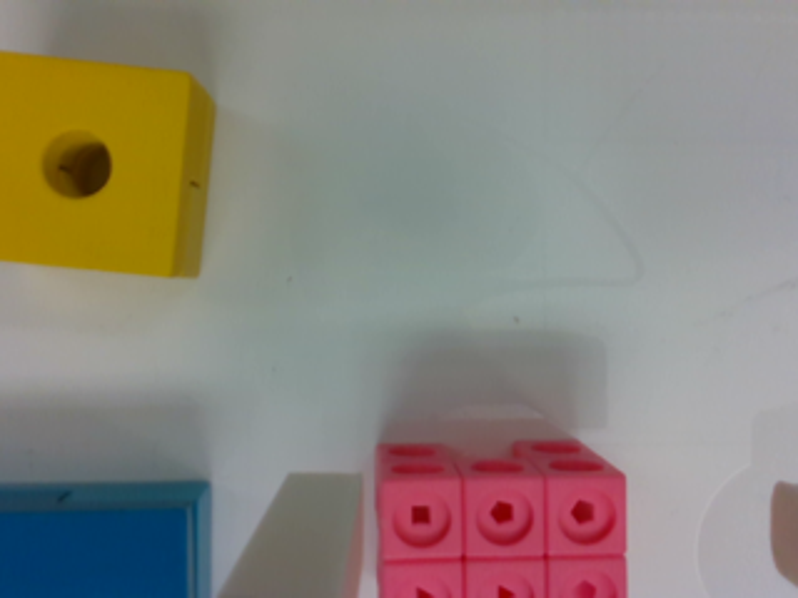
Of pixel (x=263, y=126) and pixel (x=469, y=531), pixel (x=469, y=531) is higher.
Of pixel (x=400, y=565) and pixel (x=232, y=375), pixel (x=232, y=375) is lower.
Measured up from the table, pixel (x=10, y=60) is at 2.8 centimetres.
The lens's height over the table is 21.1 centimetres.
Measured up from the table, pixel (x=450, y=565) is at 4.0 centimetres.
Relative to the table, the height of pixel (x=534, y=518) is 3.9 centimetres.
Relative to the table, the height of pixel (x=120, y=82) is 2.7 centimetres.
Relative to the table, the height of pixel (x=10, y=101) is 2.7 centimetres.
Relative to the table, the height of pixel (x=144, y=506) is 2.4 centimetres.
